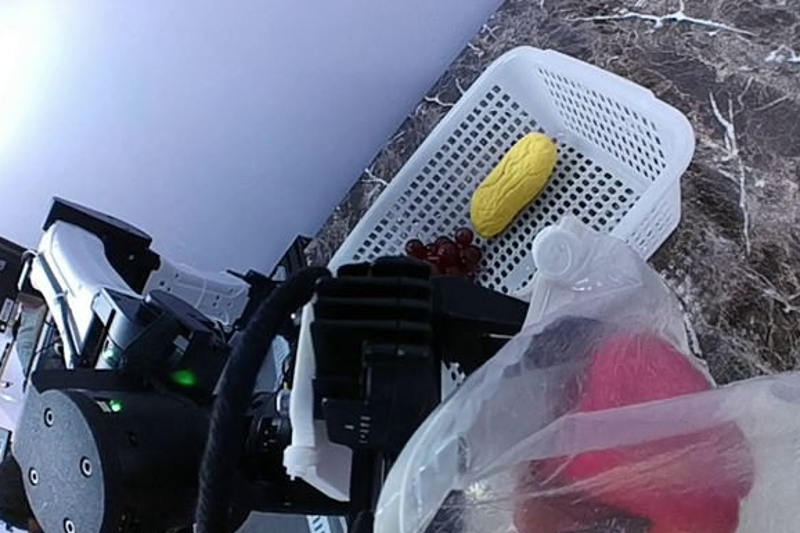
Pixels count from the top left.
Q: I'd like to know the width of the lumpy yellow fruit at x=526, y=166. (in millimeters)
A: 48
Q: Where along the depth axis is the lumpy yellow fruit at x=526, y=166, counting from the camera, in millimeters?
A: 435
